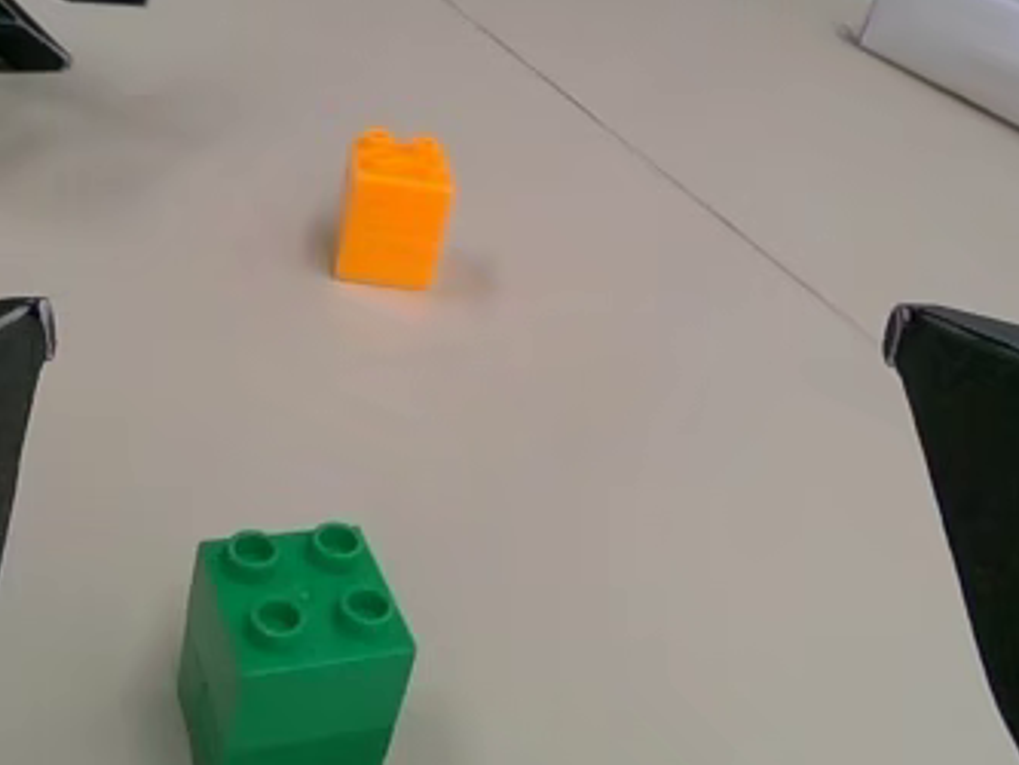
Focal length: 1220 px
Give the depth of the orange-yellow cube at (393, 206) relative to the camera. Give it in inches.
14.4 in
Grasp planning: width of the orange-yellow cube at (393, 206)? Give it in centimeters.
3.3 cm
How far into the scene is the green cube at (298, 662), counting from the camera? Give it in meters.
0.192 m
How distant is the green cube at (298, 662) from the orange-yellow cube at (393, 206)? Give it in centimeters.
19.0 cm
